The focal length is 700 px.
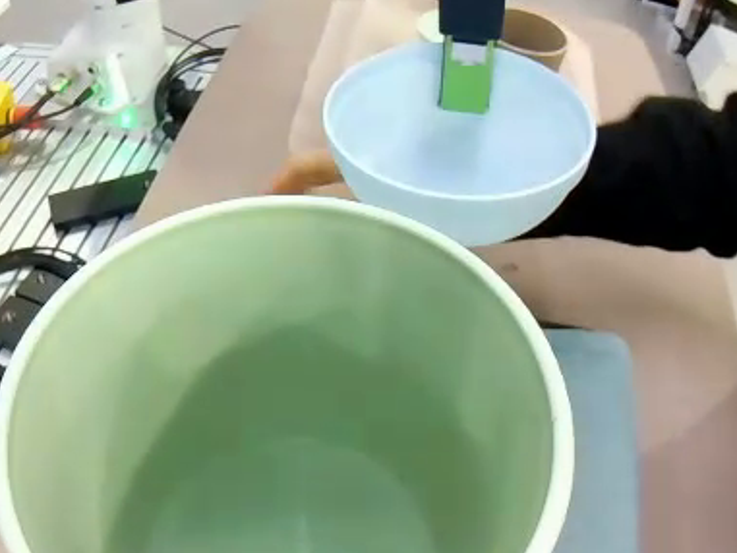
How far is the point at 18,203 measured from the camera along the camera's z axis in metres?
0.838

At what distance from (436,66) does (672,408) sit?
0.385m

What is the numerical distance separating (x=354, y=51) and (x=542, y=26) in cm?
27.7

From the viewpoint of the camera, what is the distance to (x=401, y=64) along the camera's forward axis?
320mm

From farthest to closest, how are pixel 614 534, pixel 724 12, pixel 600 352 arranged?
pixel 724 12 > pixel 600 352 > pixel 614 534

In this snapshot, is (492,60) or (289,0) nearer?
(492,60)

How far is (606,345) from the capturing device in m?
0.561

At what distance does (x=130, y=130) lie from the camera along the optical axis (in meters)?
0.955

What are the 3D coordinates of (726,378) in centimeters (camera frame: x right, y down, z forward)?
(33.0, 8.7, 58.3)

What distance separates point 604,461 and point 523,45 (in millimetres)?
405

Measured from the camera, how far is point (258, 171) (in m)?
0.699

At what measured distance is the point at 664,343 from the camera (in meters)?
0.602

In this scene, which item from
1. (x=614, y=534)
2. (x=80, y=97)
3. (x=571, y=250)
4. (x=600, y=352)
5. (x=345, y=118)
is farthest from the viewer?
(x=80, y=97)

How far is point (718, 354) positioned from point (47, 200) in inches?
31.64

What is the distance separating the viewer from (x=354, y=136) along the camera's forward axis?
309mm

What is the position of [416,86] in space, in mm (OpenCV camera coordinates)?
(24, -89, 322)

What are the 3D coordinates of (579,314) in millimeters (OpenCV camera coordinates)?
(191, 32, 614)

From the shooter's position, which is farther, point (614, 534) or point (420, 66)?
point (614, 534)

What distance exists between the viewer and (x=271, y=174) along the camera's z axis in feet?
2.286

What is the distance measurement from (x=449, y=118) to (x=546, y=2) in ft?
10.204

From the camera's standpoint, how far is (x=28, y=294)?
0.727m

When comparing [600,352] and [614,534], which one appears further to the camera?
[600,352]

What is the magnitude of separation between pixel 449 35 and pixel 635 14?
11.014 feet
